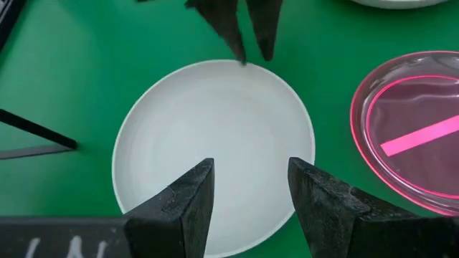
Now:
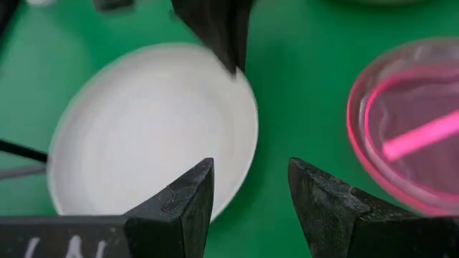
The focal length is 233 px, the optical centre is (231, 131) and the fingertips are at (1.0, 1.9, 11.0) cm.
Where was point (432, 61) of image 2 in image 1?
[432, 69]
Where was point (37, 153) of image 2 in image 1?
[62, 136]
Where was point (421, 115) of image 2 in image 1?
[418, 119]
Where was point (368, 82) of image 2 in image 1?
[371, 85]
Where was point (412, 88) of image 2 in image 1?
[412, 92]
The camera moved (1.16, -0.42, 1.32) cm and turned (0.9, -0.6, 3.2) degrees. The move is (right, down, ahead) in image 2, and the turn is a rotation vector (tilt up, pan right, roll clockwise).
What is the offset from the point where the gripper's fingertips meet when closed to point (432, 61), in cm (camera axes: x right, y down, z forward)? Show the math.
Match in image 1: (432, 69)
Lens distortion: small
Without the rotation = (432, 69) rotated by (-0.9, 0.6, -3.2) degrees = (432, 61)
Shift in x = 432 - 432 = 0 px, too small to triangulate
Estimated depth ≈ 21.6 cm
Right of the camera ≈ 18.9 cm
Down from the camera ≈ -6.6 cm
From the fingertips = (right, down, depth) - fingertips = (18.9, -6.6, 21.6) - (1.0, 1.9, 11.0) = (17.9, -8.5, 10.6) cm
Between the fingers? no
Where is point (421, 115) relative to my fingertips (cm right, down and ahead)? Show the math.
Match in image 1: (418, 119)
Lens distortion: small
Without the rotation = (418, 119) rotated by (-0.9, 0.6, -3.2) degrees = (421, 112)
Shift in y = 112 - 115 = -3 px, too small to triangulate
Estimated depth ≈ 20.4 cm
Right of the camera ≈ 16.9 cm
Down from the camera ≈ -1.4 cm
From the fingertips = (right, down, depth) - fingertips = (16.9, -1.4, 20.4) - (1.0, 1.9, 11.0) = (15.9, -3.3, 9.4) cm
Between the fingers? no
